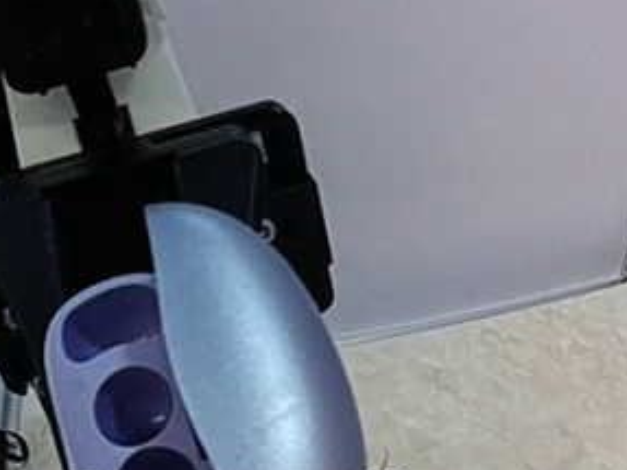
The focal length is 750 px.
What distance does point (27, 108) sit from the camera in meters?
0.189

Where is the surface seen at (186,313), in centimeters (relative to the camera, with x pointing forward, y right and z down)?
(9.7, -1.6, 1.0)

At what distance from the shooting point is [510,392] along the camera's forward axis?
0.710 meters

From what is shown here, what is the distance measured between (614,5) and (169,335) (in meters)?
0.700

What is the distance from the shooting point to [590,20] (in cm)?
67.7

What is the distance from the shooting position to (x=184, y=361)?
0.093 metres

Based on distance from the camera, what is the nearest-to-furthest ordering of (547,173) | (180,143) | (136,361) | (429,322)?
(136,361) → (180,143) → (547,173) → (429,322)

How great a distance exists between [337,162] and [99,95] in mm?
527

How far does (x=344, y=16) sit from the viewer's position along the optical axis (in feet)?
2.022

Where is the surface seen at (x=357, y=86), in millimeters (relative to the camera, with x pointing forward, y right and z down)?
(659, 40, -132)

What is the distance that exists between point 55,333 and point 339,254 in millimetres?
655

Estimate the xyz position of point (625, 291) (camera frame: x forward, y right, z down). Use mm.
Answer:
(817, 362, 73)

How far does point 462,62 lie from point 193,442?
2.012ft

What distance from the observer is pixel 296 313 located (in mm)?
100

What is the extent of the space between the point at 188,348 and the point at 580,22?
26.74 inches

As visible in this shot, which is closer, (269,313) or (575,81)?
(269,313)

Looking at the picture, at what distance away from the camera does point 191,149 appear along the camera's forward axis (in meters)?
0.181

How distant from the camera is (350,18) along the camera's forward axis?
0.618 meters

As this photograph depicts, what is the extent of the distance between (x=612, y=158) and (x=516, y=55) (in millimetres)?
198

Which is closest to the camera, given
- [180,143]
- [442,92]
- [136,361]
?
[136,361]

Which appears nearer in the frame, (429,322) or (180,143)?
(180,143)

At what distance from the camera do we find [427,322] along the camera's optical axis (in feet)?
2.782

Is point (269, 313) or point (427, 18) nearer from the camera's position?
point (269, 313)
